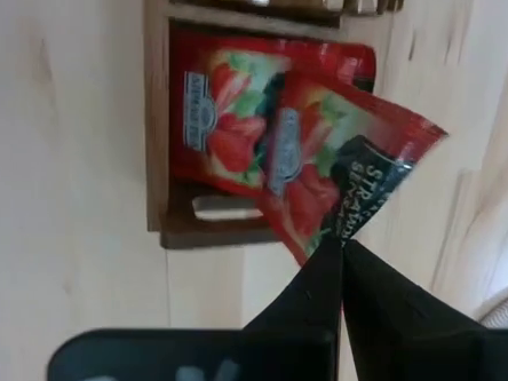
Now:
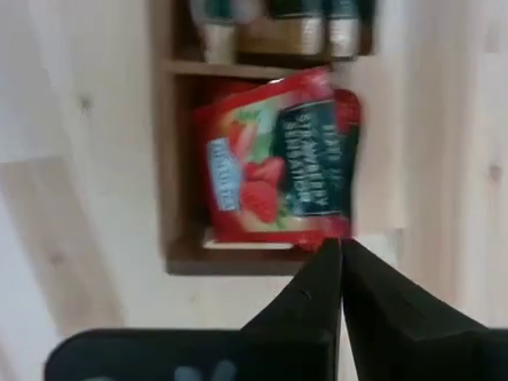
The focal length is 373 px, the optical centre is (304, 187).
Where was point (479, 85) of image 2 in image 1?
[398, 88]
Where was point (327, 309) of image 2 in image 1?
on the gripper
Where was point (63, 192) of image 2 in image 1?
out of view
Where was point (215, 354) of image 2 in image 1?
on the gripper
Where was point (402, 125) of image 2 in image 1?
hidden
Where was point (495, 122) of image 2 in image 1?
hidden
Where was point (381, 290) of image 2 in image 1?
on the gripper
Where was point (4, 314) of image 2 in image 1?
out of view
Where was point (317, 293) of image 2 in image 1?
on the gripper
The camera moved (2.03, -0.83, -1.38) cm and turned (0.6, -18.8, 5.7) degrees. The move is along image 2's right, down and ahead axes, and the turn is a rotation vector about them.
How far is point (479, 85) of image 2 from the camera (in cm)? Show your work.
Same point in image 1: (398, 88)
Lens distortion: small
With the camera's turn undone = (398, 88) rotated by (-0.6, 18.8, -5.7) degrees = (532, 61)
Shift in x = 532 - 479 = 53 px
Pixels from centre = 532 - 304 = 228 px
Depth = (focal length × move right - pixels from centre × move ahead) / shift = (373 × 2.03 - 228 × (-1.38)) / 53 = (757.19 - (-314.64)) / 53 = 1071.83 / 53 = 20.2 cm
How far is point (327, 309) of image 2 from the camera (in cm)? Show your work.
Same point in image 1: it moves with the camera, so can't triangulate
Estimated depth ≈ 6.5 cm
